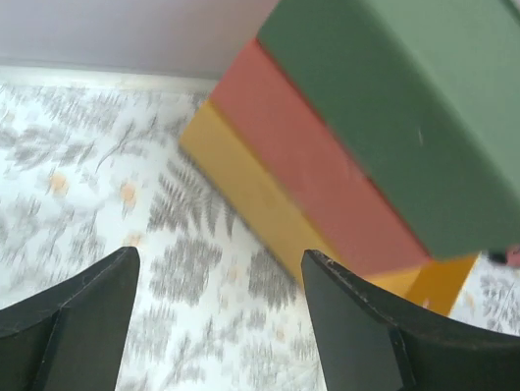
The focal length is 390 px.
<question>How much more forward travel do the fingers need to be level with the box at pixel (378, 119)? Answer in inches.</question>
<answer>4 in in the pointing direction.</answer>
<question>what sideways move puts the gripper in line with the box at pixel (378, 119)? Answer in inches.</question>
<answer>It's 4 in to the right.</answer>
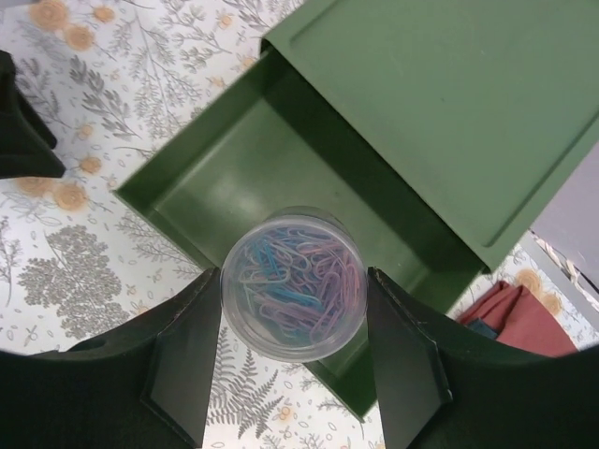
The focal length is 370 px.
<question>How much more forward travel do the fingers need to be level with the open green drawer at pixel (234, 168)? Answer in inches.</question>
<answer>5 in in the pointing direction.</answer>
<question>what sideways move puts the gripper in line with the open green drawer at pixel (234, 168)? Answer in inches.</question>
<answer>It's 2 in to the left.</answer>
